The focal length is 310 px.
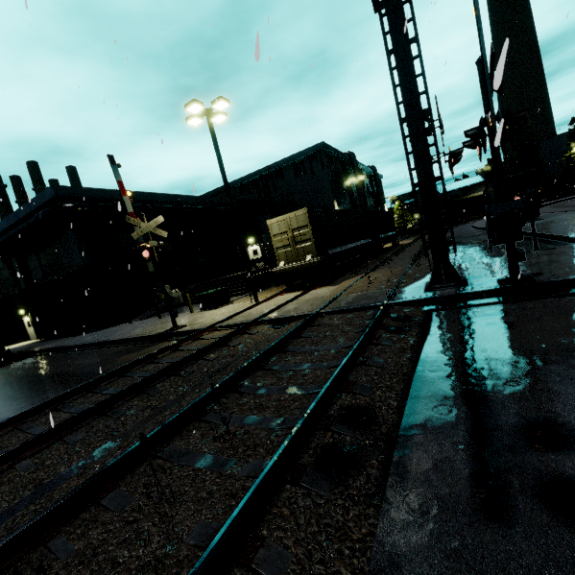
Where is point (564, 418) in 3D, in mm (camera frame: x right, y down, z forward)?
(2758, 1304, 3084)

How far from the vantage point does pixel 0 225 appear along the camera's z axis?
25.8m

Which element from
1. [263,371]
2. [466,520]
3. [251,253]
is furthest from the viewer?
[251,253]

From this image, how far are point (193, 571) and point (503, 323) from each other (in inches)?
246

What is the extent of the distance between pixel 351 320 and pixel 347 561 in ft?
20.9

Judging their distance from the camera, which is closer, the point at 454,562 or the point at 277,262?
the point at 454,562

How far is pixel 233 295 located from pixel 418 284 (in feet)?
50.5

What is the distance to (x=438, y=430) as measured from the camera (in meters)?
3.33

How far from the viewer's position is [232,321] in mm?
12060

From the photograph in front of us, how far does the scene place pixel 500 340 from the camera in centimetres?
519

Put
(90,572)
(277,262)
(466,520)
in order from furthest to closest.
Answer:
(277,262), (90,572), (466,520)

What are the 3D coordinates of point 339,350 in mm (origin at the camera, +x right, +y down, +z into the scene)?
(1050, 1297, 6239)

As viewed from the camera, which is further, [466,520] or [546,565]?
[466,520]

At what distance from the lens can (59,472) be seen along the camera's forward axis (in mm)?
4293

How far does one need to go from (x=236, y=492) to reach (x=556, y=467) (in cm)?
280

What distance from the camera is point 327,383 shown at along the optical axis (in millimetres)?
4324

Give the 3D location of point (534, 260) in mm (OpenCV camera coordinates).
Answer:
(7515, -804, 9550)

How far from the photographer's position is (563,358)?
13.7ft

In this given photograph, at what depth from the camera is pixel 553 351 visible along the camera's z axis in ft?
14.5

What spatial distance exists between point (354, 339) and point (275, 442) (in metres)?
3.52

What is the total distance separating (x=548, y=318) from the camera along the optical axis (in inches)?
222

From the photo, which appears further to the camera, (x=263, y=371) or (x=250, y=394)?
(x=263, y=371)

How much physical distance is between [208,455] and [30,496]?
2.49m
